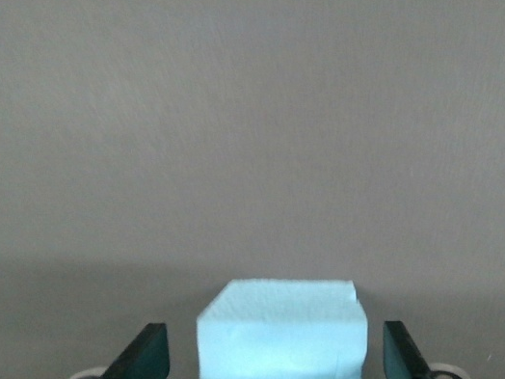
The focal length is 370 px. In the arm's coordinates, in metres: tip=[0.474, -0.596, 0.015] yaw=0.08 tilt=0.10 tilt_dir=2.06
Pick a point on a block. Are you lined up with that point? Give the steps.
Block: pixel (279, 357)
Going straight down, the gripper lands at: (277, 347)
Error right in the image ~ 0.004 m
Error up in the image ~ 0.008 m (measured in the arm's xy plane; from this camera angle, the point appears below the landing spot)
Image right, in the arm's axes = (cos(yaw), sin(yaw)) = (cos(0.08), sin(0.08)) = (0.997, 0.080)
Image up, in the arm's axes = (-sin(yaw), cos(yaw)) = (-0.080, 0.997)
Move = error right * image right + error up * image up = 0.004 * (0.997, 0.080) + 0.008 * (-0.080, 0.997) = (0.003, 0.008) m
New position = tip + move = (0.474, -0.596) + (0.003, 0.008) = (0.477, -0.588) m
Distance to move = sqrt(0.003**2 + 0.008**2) = 0.009 m
Lined up (within 0.02 m)? 0.009 < 0.02, so yes
